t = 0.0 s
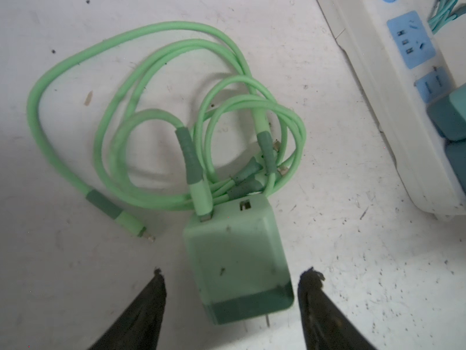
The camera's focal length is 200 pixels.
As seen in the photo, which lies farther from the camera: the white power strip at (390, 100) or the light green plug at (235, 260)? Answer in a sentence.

The white power strip is the more distant one.

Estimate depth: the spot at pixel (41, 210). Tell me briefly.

Maybe 3.7 in.

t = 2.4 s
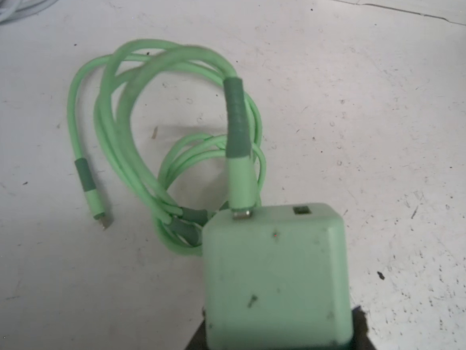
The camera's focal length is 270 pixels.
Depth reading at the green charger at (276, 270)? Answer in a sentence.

It's 2.9 in away.

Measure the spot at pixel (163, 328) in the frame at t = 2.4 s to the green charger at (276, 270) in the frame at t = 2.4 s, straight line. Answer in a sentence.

I'd say 4.1 in.

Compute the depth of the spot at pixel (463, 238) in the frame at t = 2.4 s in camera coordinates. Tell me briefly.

7.0 in or so.

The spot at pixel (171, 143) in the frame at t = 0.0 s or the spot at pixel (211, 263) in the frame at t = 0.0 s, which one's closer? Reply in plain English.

Going with the spot at pixel (211, 263) in the frame at t = 0.0 s.

